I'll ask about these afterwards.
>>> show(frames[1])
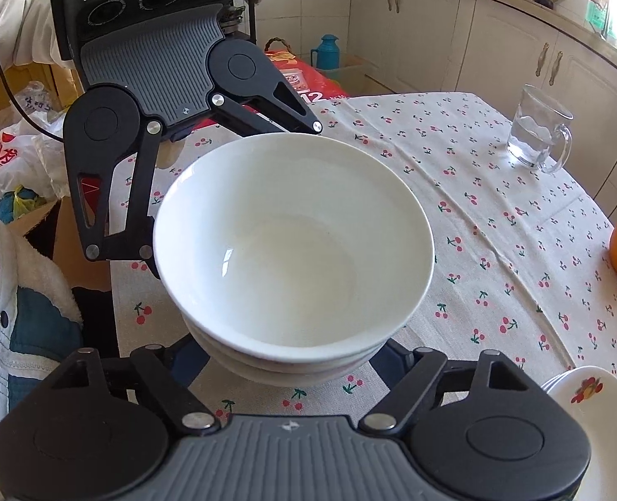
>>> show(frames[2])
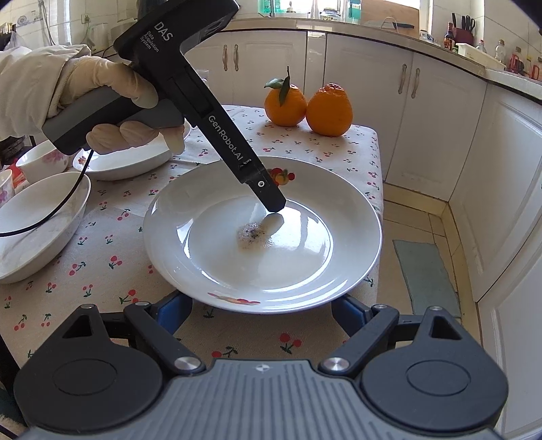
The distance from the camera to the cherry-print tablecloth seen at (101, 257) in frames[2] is 7.4 inches.
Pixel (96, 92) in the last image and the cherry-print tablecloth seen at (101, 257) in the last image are 5.4 inches apart.
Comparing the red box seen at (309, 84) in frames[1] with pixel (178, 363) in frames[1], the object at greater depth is the red box seen at (309, 84) in frames[1].
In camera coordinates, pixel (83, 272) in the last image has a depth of 6.9 inches.
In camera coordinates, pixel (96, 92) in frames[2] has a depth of 5.3 inches.
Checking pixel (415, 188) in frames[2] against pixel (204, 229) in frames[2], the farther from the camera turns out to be pixel (415, 188) in frames[2].
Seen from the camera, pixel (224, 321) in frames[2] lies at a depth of 6.0 inches.
